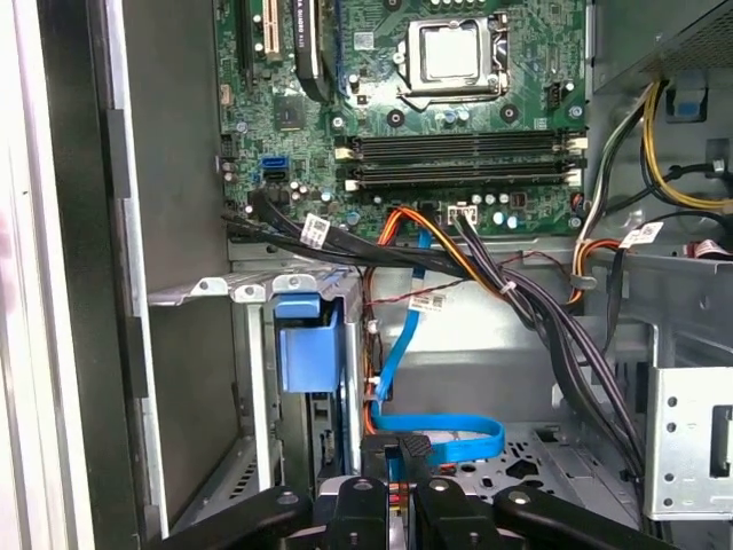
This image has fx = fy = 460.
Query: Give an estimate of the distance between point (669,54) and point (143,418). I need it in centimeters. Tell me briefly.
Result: In the real scene, point (669,54) and point (143,418) are separated by 31.3 cm, point to point.
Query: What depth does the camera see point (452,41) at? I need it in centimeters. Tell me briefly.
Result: Point (452,41) is at a depth of 29.4 cm.
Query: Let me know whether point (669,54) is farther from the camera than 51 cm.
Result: No.
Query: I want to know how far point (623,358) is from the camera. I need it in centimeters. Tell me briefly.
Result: Point (623,358) is at a depth of 31.7 cm.
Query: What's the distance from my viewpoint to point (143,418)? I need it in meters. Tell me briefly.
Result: Along the camera's viewing axis, point (143,418) is 0.177 m out.
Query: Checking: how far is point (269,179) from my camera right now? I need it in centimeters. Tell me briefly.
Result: Point (269,179) sits 30.9 cm from the camera.
